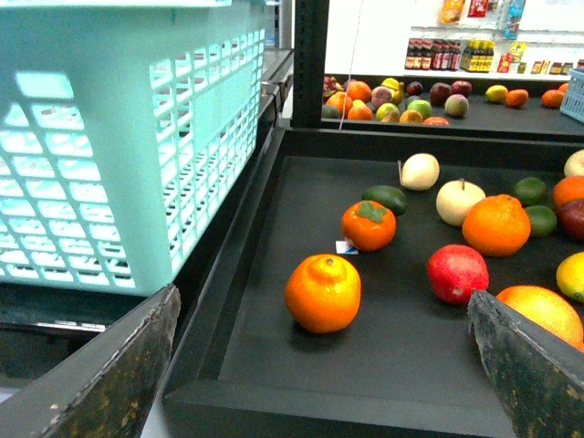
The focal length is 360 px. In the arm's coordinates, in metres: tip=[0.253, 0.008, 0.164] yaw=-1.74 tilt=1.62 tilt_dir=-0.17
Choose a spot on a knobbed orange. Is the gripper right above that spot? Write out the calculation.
Knobbed orange: pixel (322, 292)
Spot straight below the gripper: below the image
Error right in the image ≈ 0.035 m
Error up in the image ≈ 0.258 m
Image right, in the arm's axes = (cos(yaw), sin(yaw)) = (cos(-1.74), sin(-1.74)) = (-0.168, -0.986)
Image up, in the arm's axes = (-sin(yaw), cos(yaw)) = (0.986, -0.168)
Move = error right × image right + error up × image up = 0.035 × (-0.168, -0.986) + 0.258 × (0.986, -0.168) = (0.249, -0.078) m
Target = tip + move = (0.253, 0.008) + (0.249, -0.078) = (0.502, -0.070) m
Distance to move = √(0.249² + (-0.078)²) = 0.261 m
Lined up (within 0.02 m)? 0.261 ≥ 0.02, so no
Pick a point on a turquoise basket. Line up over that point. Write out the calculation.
Turquoise basket: pixel (119, 138)
Spot straight below the gripper: below the image
Error right in the image ≈ -0.102 m
Error up in the image ≈ 0.116 m
Image right, in the arm's axes = (cos(yaw), sin(yaw)) = (cos(-1.74), sin(-1.74)) = (-0.168, -0.986)
Image up, in the arm's axes = (-sin(yaw), cos(yaw)) = (0.986, -0.168)
Move = error right × image right + error up × image up = -0.102 × (-0.168, -0.986) + 0.116 × (0.986, -0.168) = (0.132, 0.081) m
Target = tip + move = (0.253, 0.008) + (0.132, 0.081) = (0.385, 0.089) m
Distance to move = √(0.132² + 0.081²) = 0.155 m
Lined up to begin with (within 0.02 m)? 0.155 ≥ 0.02, so no
